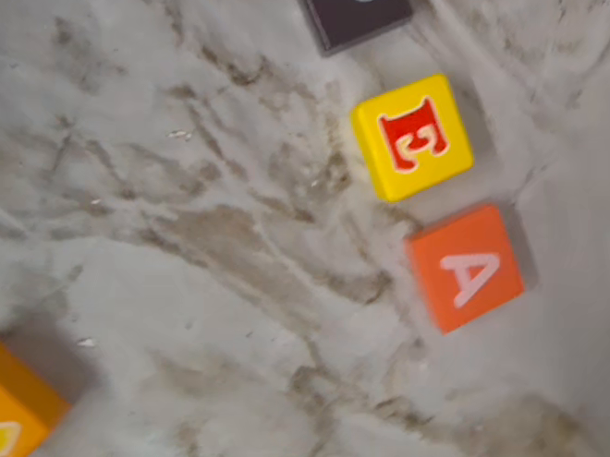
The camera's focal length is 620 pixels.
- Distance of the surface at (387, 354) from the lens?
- 20.6 centimeters
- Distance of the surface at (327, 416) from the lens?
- 20.6 centimeters
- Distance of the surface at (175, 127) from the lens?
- 19.8 centimeters
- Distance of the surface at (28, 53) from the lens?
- 19.4 centimeters
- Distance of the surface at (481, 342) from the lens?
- 20.7 centimeters
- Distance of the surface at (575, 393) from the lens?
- 21.0 centimeters
